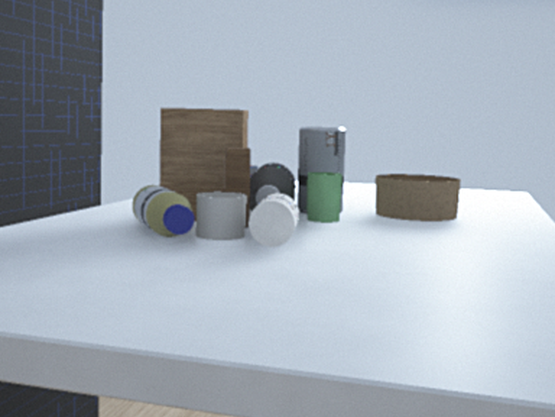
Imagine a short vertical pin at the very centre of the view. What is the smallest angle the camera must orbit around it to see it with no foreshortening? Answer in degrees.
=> 8°.
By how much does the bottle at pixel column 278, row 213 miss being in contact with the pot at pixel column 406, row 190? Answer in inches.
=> 7.3 inches.
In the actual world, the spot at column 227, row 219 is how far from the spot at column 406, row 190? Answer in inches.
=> 11.5 inches.
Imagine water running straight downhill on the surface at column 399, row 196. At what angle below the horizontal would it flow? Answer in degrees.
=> 88°.
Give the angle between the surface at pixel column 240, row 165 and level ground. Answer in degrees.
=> 90°.
